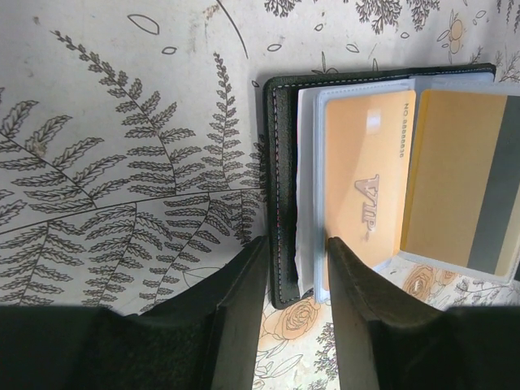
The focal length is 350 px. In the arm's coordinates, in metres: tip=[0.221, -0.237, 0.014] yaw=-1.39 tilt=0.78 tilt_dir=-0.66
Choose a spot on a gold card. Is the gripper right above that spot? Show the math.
Gold card: at (369, 121)
Spot straight below the gripper: (298, 242)
Gap right in the picture ≈ 0.032 m
Gap up in the picture ≈ 0.049 m
Picture right, in the arm's axes = (cos(yaw), sin(yaw)) = (cos(-1.39), sin(-1.39)) = (0.180, -0.984)
Picture up, in the arm's axes = (-sin(yaw), cos(yaw)) = (0.984, 0.180)
Move = gap right × picture right + gap up × picture up = 0.032 × (0.180, -0.984) + 0.049 × (0.984, 0.180) = (0.054, -0.023) m
New position = tip + move = (0.221, -0.237) + (0.054, -0.023) = (0.275, -0.260) m
Length of the move = √(0.054² + (-0.023)²) = 0.059 m
Lined up (within 0.02 m)? 0.059 ≥ 0.02, so no
